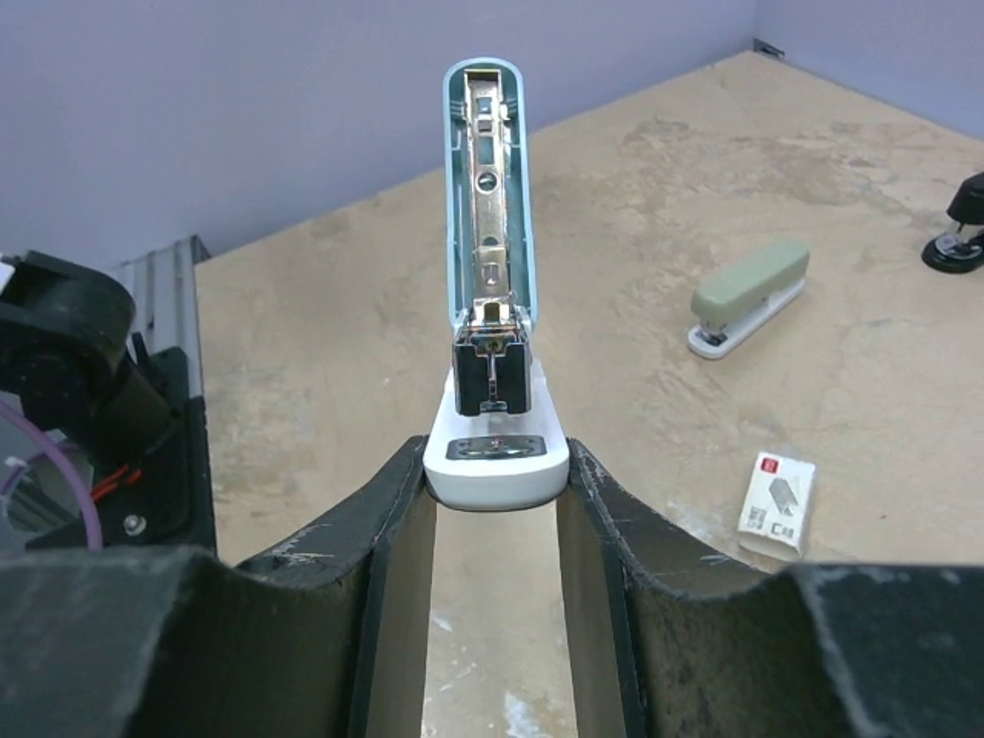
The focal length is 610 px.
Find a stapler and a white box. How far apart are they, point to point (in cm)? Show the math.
Stapler: at (732, 303), depth ≈ 38.6 cm
White box: at (774, 521), depth ≈ 31.5 cm
Gap in the image plane ≈ 12.3 cm
Depth gap = 38.6 - 31.5 = 7.1 cm
Total distance = sqrt(gap in the image plane^2 + depth gap^2) = sqrt(12.3^2 + 7.1^2) = 14.2 cm
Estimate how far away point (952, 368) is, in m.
0.376
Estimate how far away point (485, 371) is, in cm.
11.9
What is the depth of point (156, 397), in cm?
44.6
